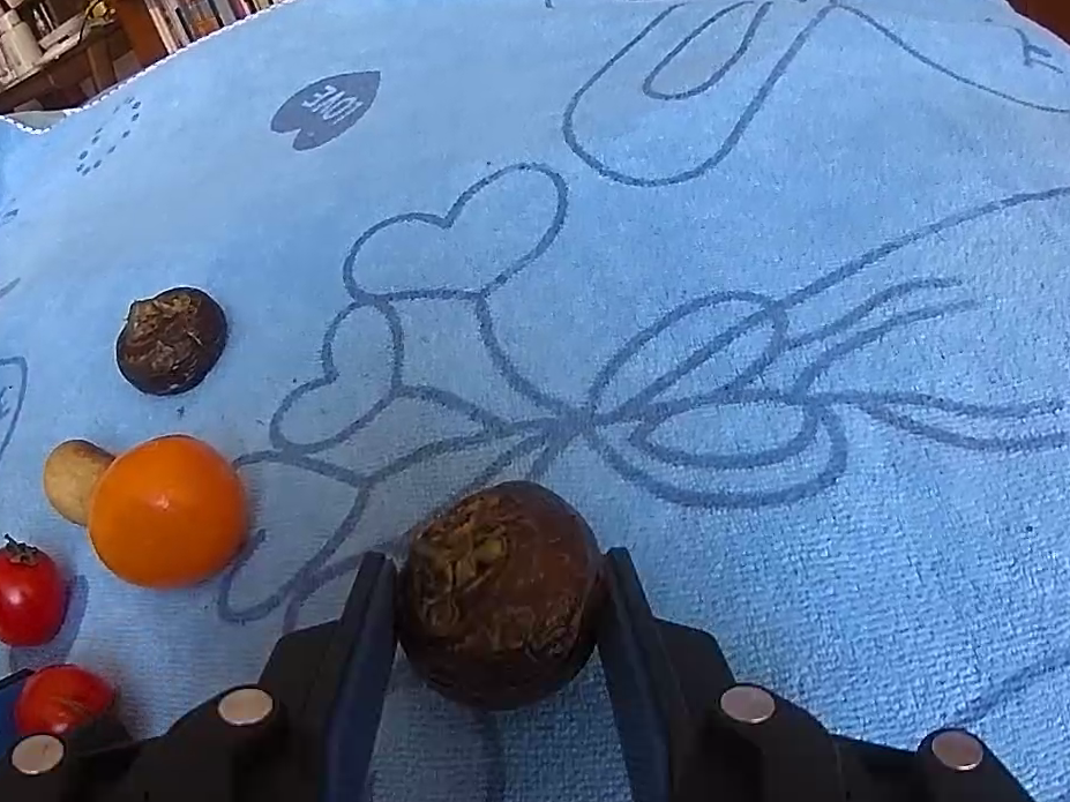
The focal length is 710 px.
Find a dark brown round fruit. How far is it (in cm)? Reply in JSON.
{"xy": [499, 578], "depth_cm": 10.6}
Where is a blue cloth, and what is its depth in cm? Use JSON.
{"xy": [735, 230], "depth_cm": 19.3}
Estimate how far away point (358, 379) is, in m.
0.196
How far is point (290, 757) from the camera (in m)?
0.072
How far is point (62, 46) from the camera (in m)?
1.652
